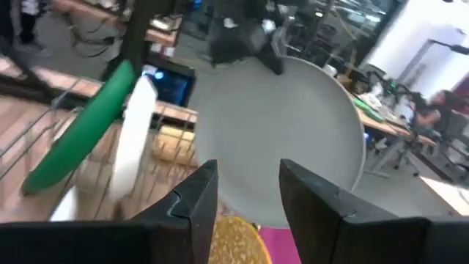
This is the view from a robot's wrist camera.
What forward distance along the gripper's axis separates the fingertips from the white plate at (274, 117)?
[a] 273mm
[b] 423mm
[a] 273mm

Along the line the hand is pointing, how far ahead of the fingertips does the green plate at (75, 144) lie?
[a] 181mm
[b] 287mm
[a] 181mm

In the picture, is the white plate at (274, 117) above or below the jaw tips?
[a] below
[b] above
[b] above

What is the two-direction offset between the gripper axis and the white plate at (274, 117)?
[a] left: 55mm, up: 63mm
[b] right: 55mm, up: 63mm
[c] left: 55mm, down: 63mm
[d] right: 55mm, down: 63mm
[d] right: 55mm, down: 63mm

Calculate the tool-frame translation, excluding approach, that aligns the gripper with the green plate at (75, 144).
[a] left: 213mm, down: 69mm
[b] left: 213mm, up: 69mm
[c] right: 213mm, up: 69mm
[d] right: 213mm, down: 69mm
[a] left: 213mm, down: 69mm

